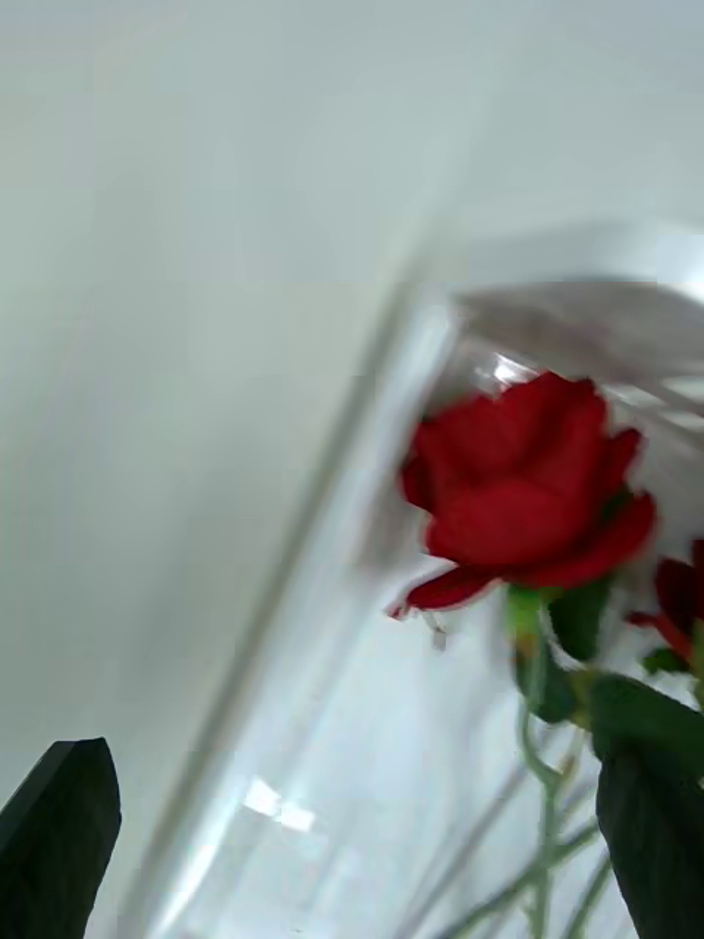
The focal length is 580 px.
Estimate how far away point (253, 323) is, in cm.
24.4
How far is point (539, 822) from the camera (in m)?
0.279
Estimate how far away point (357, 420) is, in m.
0.252
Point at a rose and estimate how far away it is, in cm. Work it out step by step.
Pixel: (521, 492)
Edges: (493, 397), (527, 586)
Apparent size = sqrt((527 - 493)^2 + (586 - 397)^2) = 192 px
Actual size ≈ 7.4 cm
Distance = focal length * actual size / apparent size = 580 * 7.4 / 192 = 22.4 cm
